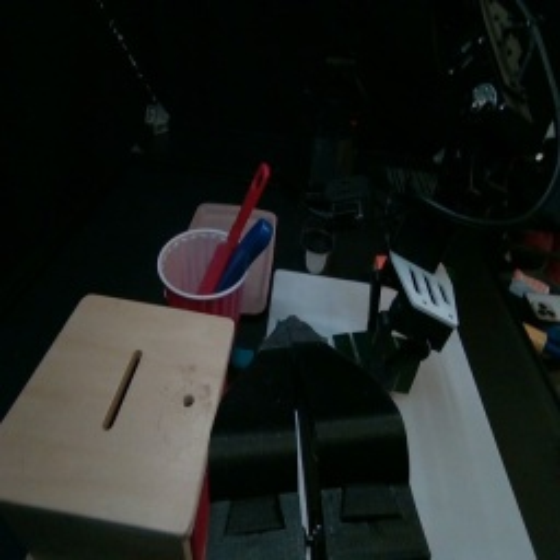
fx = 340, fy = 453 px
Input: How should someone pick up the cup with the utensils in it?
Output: Keep it upright, gripping the sides.
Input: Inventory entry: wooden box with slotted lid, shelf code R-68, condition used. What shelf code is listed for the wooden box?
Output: Shelf code R-68
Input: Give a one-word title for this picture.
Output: Workspace
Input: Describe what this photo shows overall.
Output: A dim view of a dark work surface, with a black gripper reaching in from the bottom edge. Around it are a light wooden box with a slot in its top, a cup holding a red-handled and a blue-handled utensil, a slotted metal piece and a pale board. The background is mostly in shadow, with some cables and clutter on the right.
Input: the depth at the point near (254, 243) in inches?
Output: The point near (254, 243) sits about 13.2 inches away.
